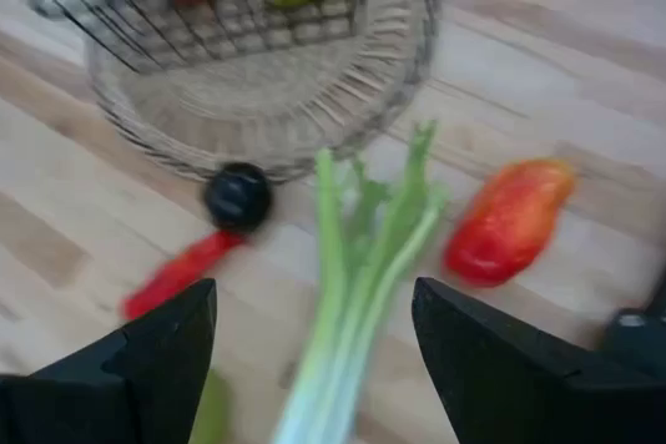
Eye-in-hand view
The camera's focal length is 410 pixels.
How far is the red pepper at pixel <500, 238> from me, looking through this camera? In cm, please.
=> The red pepper at pixel <500, 238> sits about 29.3 cm away.
